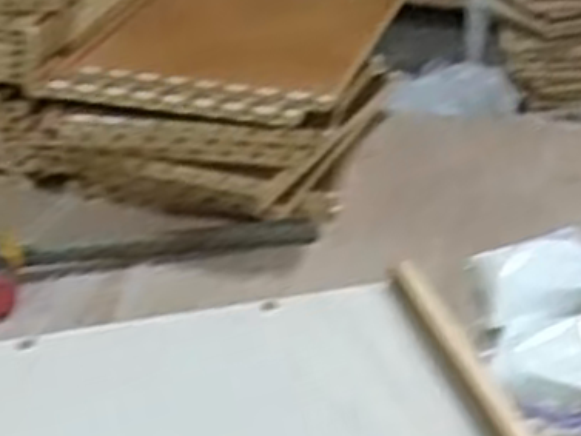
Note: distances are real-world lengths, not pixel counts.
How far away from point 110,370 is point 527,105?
7.913 feet

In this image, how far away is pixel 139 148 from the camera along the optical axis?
1098 mm

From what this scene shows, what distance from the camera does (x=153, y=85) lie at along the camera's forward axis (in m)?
1.082

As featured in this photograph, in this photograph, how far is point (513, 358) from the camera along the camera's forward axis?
91.0 cm

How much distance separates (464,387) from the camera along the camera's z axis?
510 millimetres

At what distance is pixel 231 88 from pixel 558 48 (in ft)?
6.039

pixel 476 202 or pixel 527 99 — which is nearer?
pixel 476 202

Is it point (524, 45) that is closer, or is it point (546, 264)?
point (546, 264)

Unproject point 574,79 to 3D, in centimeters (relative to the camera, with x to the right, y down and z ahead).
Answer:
(66.5, -32.6, 278.6)

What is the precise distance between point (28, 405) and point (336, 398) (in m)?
0.137

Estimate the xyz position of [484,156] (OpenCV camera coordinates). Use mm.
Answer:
(198, -63, 1207)

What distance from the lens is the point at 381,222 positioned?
3.747 ft

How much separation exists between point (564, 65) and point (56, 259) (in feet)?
6.415

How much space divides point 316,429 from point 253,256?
2.105 feet

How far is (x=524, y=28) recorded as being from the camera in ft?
8.972

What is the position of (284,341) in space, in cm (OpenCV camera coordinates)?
(-0.3, 5.8, 54.8)

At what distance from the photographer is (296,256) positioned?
1113mm

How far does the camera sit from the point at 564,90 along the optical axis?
2.786 metres

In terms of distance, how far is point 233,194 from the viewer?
111.3cm

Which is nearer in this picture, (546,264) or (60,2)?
(546,264)

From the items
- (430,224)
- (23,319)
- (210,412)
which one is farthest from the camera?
(430,224)

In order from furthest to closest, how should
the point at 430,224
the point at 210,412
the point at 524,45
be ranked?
the point at 524,45 > the point at 430,224 > the point at 210,412

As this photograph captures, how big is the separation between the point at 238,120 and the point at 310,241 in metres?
0.145
